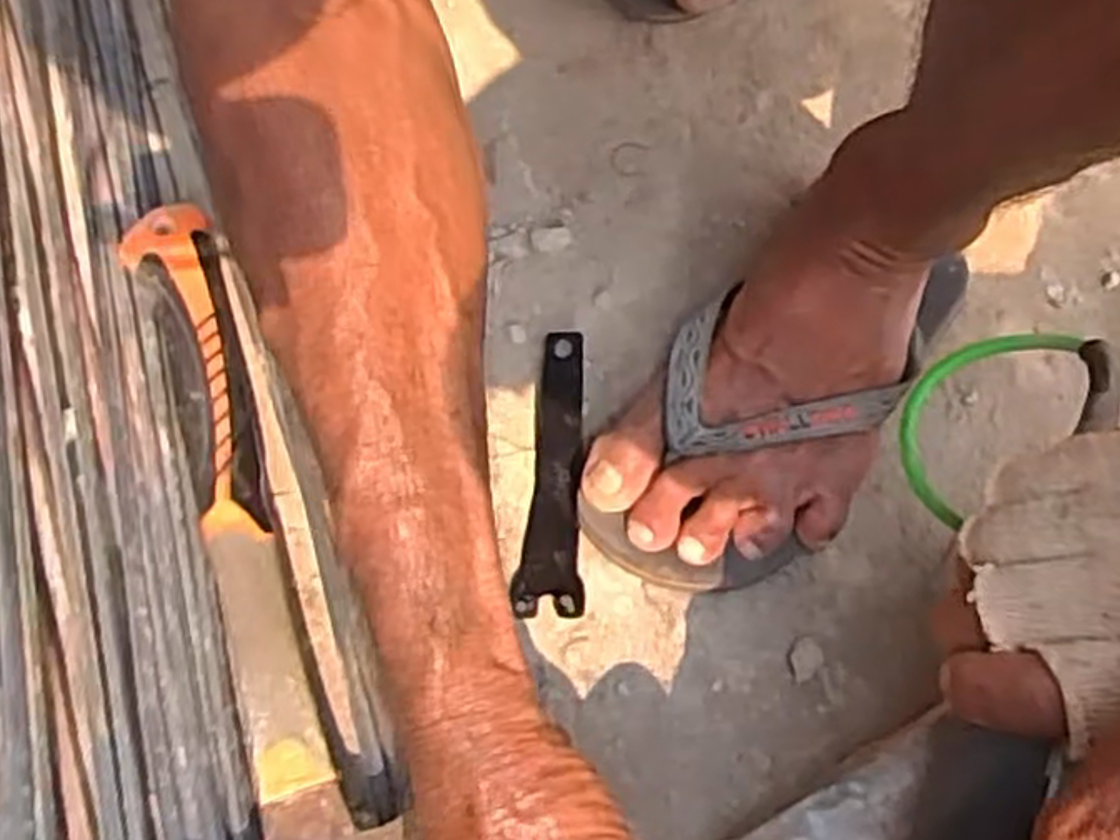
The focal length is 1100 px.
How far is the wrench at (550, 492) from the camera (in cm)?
50.9
